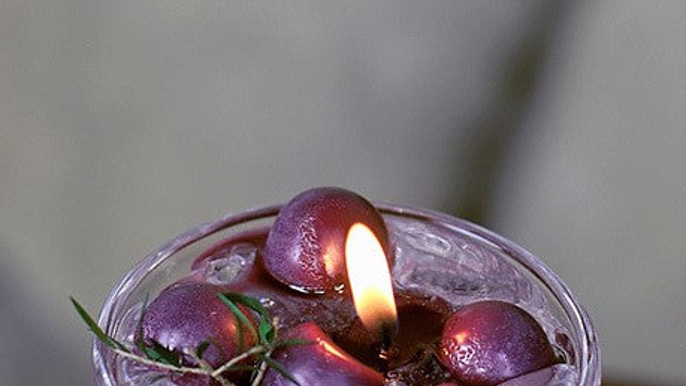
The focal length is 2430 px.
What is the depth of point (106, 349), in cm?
42.0
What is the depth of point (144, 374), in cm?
41.6
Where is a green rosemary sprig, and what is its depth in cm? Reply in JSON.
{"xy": [195, 362], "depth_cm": 41.3}
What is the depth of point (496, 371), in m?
0.42
